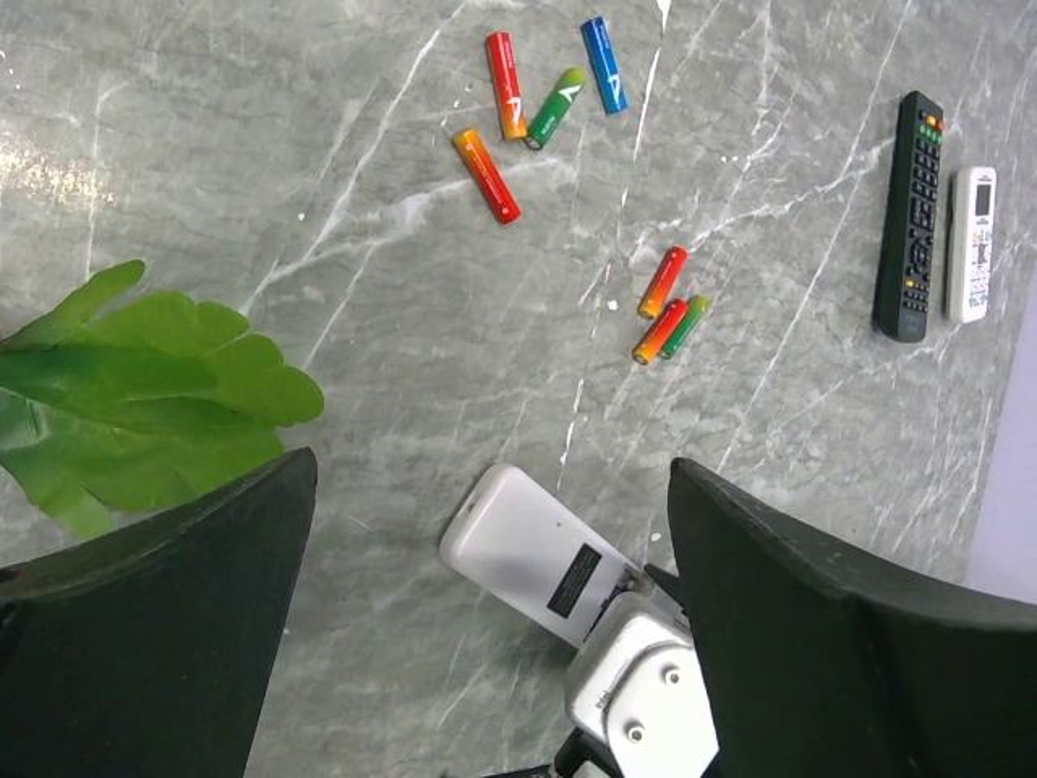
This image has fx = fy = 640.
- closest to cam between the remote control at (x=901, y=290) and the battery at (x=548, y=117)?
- the battery
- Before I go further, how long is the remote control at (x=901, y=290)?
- approx. 7.3 inches
